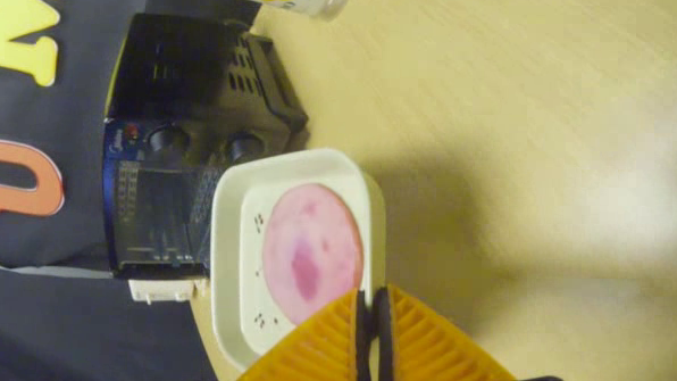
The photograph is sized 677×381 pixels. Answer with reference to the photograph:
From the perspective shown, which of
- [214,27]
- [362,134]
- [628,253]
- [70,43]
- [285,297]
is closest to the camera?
[628,253]

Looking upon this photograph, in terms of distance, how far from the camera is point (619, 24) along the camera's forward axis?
0.125m

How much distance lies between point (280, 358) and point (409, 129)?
0.197 metres

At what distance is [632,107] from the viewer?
128 millimetres

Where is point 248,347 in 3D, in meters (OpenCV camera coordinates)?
(-0.062, 0.121, 0.219)

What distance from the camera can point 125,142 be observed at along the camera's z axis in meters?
0.252

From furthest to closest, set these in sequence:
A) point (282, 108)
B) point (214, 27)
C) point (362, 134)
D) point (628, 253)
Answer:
point (214, 27) > point (282, 108) > point (362, 134) > point (628, 253)

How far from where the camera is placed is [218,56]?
0.348 meters

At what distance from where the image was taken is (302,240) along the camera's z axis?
0.187m

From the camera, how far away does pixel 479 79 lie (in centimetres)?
20.1

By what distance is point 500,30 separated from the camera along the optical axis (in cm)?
18.6

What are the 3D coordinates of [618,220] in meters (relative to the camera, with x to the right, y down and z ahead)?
(0.133, 0.021, 0.135)

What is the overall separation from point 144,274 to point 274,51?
388mm

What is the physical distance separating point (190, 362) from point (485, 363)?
1.134 metres

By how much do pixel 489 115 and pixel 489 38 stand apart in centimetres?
5.7

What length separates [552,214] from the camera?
0.544 feet

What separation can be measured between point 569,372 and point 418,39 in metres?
0.270

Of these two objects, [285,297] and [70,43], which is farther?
[70,43]

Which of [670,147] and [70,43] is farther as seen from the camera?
[70,43]

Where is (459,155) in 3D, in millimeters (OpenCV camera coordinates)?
(75, -24, 214)

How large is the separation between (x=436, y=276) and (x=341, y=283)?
91mm

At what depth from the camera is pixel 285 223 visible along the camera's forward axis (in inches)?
7.94

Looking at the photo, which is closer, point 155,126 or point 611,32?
point 611,32
